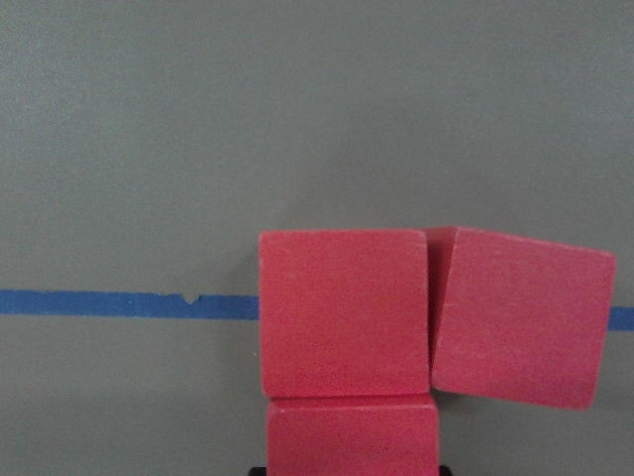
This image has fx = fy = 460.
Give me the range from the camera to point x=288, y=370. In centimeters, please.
Approximately 14.1 cm.

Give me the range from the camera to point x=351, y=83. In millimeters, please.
Its depth is about 187 mm.

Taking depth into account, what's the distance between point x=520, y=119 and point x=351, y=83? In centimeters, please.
Around 7.1 cm.

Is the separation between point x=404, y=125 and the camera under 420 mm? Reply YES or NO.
YES

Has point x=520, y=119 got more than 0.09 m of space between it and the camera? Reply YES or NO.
YES

